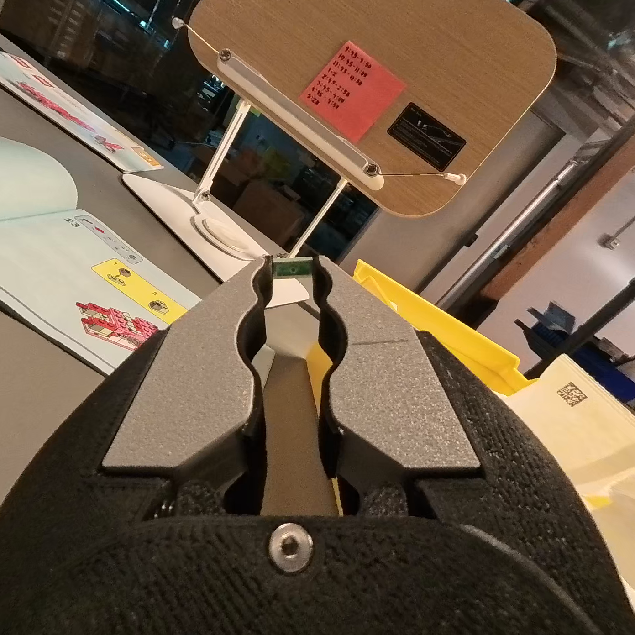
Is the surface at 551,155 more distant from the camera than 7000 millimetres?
No.
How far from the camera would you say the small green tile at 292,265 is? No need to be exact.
Roughly 136 millimetres.
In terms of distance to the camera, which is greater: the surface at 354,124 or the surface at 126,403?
The surface at 354,124.
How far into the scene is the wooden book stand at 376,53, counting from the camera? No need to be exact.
Roughly 362 millimetres.
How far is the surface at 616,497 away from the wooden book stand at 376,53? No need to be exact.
Roughly 404 millimetres.
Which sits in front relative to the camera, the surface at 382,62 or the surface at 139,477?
The surface at 139,477.
